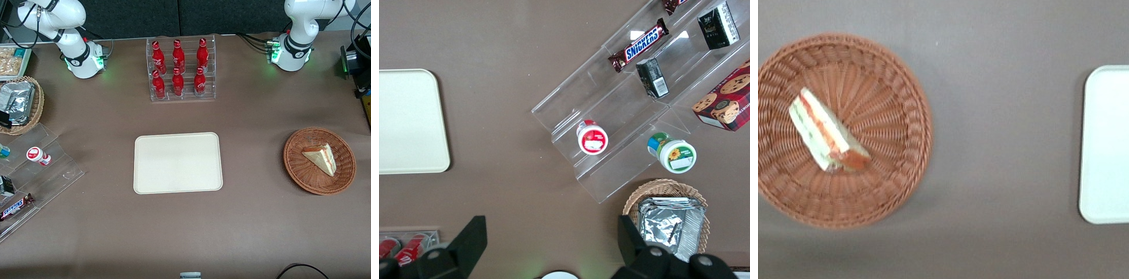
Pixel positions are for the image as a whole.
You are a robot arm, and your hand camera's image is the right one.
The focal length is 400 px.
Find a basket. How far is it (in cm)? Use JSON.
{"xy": [769, 167], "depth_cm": 63.1}
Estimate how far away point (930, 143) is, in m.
0.60
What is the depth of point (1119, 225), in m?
0.69
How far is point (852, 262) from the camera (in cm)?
68.2
